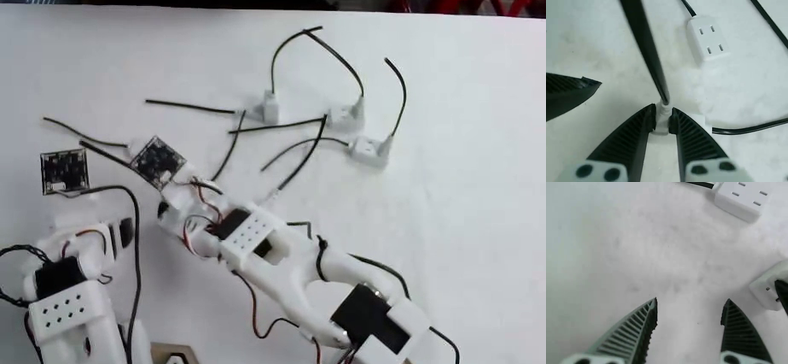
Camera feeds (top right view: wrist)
Query: Which has the larger distance to the camera, the white outlet socket at (706, 38) or the small white plug at (662, 123)?
Result: The white outlet socket
Query: Please work out how wide the white outlet socket at (706, 38) is. Round it. Say it as you would aloud.
Result: Three centimetres
